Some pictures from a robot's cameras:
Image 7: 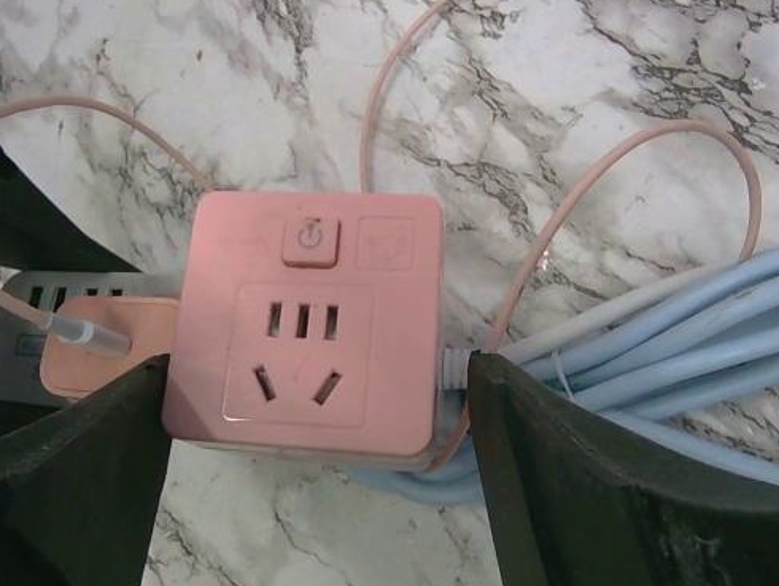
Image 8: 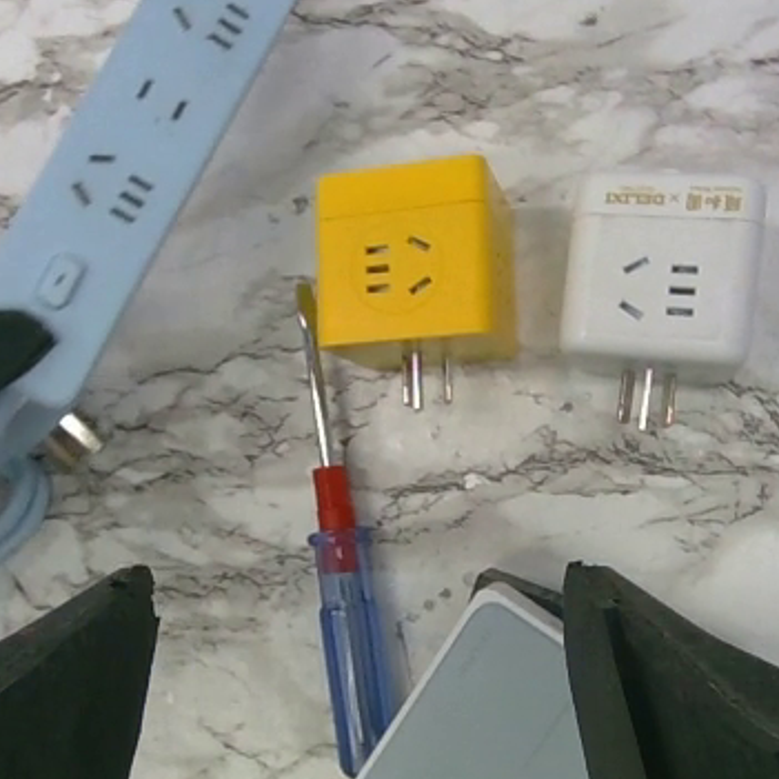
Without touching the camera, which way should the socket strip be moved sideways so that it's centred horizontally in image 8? Right
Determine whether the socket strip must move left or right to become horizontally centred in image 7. Right
